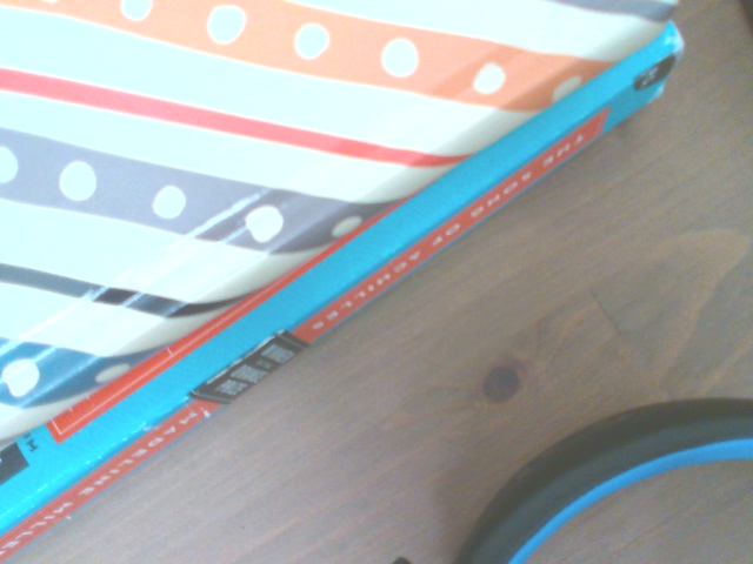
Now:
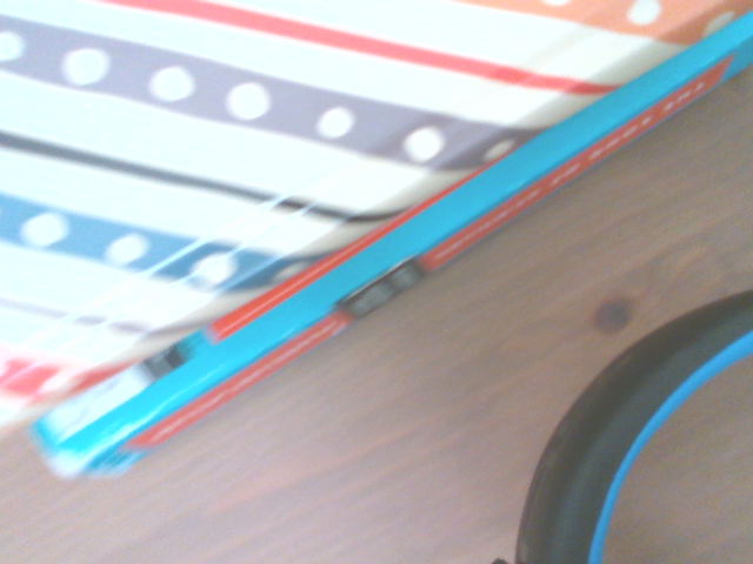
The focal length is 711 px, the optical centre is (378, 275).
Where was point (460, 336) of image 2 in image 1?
[344, 413]
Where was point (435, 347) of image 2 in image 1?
[317, 427]
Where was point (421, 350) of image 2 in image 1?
[302, 432]
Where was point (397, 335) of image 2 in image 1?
[273, 416]
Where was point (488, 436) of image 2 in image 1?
[380, 523]
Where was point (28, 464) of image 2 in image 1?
out of view
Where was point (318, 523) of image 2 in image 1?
out of view
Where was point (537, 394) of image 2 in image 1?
[429, 472]
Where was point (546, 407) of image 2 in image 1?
[440, 485]
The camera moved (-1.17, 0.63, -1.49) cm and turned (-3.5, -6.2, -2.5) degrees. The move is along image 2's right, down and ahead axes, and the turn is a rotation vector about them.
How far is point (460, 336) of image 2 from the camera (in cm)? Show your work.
In image 1: (344, 413)
Lens distortion: small
Corrected for the turn = (344, 413) rotated by (3.5, 6.2, 2.5) degrees = (416, 368)
Shift in x = 416 - 460 = -44 px
Pixels from centre = 416 - 378 = 38 px
Depth = (focal length * move right - pixels from centre * move ahead) / shift = (711 * (-1.17) - 38 * (-1.49)) / (-44) = (-831.87 - (-56.62)) / (-44) = -775.25 / (-44) = 17.6 cm
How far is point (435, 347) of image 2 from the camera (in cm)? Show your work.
In image 1: (317, 427)
Lens distortion: small
Corrected for the turn = (317, 427) rotated by (3.5, 6.2, 2.5) degrees = (389, 381)
Shift in x = 389 - 435 = -46 px
Pixels from centre = 389 - 378 = 11 px
Depth = (focal length * move right - pixels from centre * move ahead) / shift = (711 * (-1.17) - 11 * (-1.49)) / (-46) = (-831.87 - (-16.39)) / (-46) = -815.48 / (-46) = 17.7 cm
